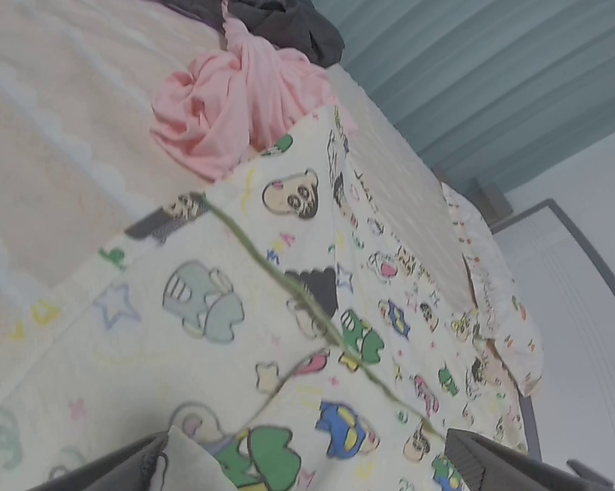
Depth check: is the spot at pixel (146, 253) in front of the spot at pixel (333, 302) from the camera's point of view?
Yes

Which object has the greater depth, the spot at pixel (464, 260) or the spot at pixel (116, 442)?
The spot at pixel (464, 260)

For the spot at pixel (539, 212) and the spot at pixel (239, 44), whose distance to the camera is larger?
The spot at pixel (539, 212)

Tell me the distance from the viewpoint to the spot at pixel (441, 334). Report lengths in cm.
33.2 centimetres

